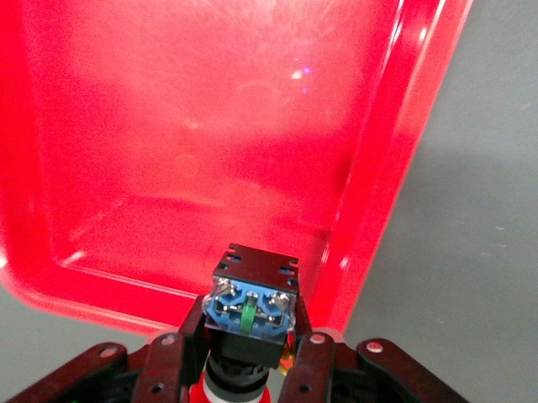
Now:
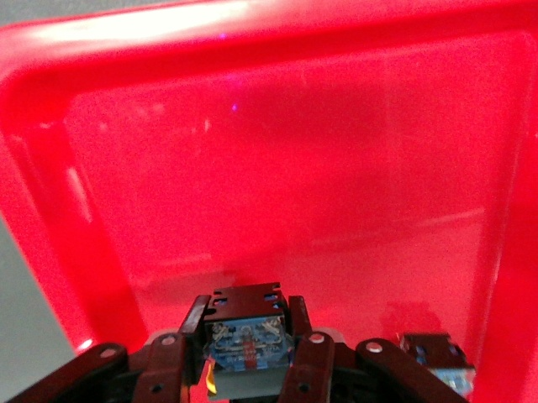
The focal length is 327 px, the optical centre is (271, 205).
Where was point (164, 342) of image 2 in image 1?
on the gripper
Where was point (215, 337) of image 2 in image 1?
moved
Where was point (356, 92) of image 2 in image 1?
out of view
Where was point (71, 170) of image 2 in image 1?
out of view
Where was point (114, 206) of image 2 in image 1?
out of view
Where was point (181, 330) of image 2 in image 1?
on the gripper
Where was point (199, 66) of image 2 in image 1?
out of view
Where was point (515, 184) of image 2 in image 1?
[398, 48]
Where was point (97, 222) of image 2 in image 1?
out of view
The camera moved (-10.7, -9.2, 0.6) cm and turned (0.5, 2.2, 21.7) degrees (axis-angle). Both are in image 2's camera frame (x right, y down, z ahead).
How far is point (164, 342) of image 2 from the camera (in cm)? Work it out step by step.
In image 1: it moves with the camera, so can't triangulate
Depth: about 11.6 cm
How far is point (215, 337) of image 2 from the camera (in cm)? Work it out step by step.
In image 1: it moved, so can't triangulate
Depth: about 13.3 cm
